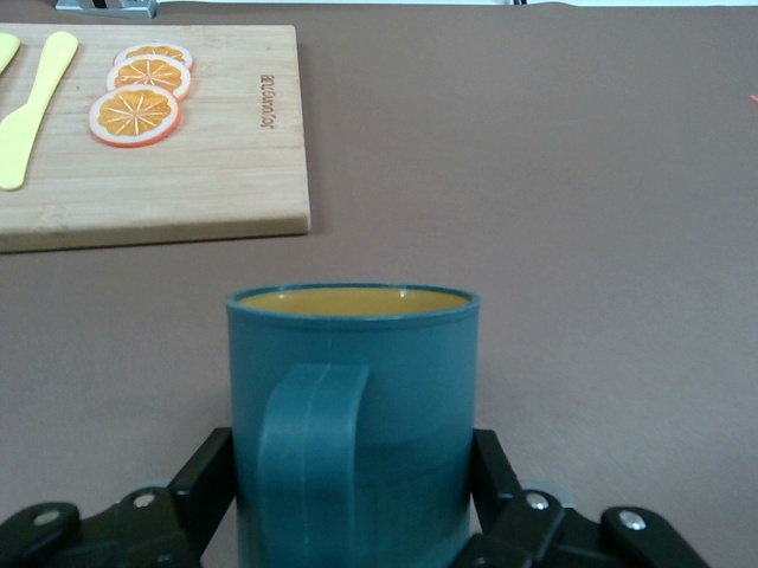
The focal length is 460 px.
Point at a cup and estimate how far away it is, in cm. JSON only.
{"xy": [353, 375], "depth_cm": 10.6}
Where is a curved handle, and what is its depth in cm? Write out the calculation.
Location: (306, 450)
Endpoints: (258, 462), (353, 468)
Apparent span = sqrt((353 - 258)^2 + (468 - 462)^2) = 95 px
Physical span ≈ 2.0 cm
Depth = focal length * physical span / apparent span = 460 * 2.0 / 95 = 9.7 cm
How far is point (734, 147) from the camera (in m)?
0.37
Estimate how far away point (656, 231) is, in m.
0.30
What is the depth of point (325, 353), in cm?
10.8
